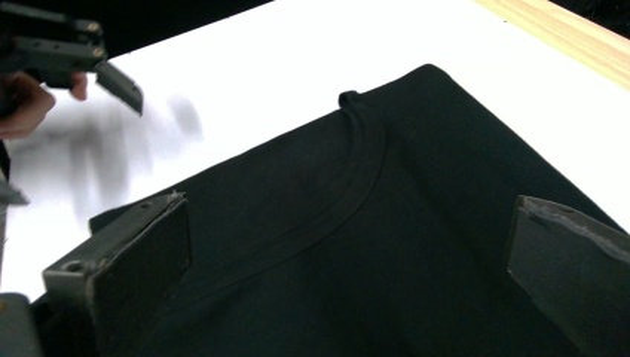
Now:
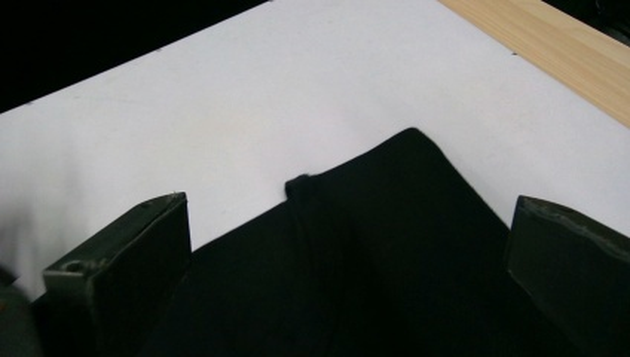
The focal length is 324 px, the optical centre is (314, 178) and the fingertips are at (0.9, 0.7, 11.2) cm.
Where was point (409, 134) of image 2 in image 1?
[427, 69]
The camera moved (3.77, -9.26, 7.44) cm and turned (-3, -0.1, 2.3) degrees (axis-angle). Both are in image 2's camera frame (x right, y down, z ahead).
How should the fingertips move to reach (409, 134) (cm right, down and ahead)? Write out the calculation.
In image 1: (427, 69)
Lens distortion: small
Without the rotation = (427, 69) rotated by (3, 0.1, -2.3) degrees = (425, 45)
Disparity in y = 45 − 134 = -89 px
Pixels from centre = 45 − 178 = -133 px
Depth = (focal length × move down − pixels from centre × move ahead) / disparity = (324 × (-9.26) − (-133) × 7.44) / (-89) = (-3000.24 − (-989.52)) / (-89) = -2010.72 / (-89) = 22.6 cm
Right of the camera = (x − centre x) × depth / focal length = (409 − 314) × 22.6 / 324 = 6.6 cm
Down from the camera = (y − centre y) × depth / focal length = (134 − 178) × 22.6 / 324 = -3.1 cm
Offset = (right, down, depth) − fingertips = (6.6, -3.1, 22.6) − (0.9, 0.7, 11.2) = (5.7, -3.8, 11.4) cm
Would closing now pinch that exact spot? no
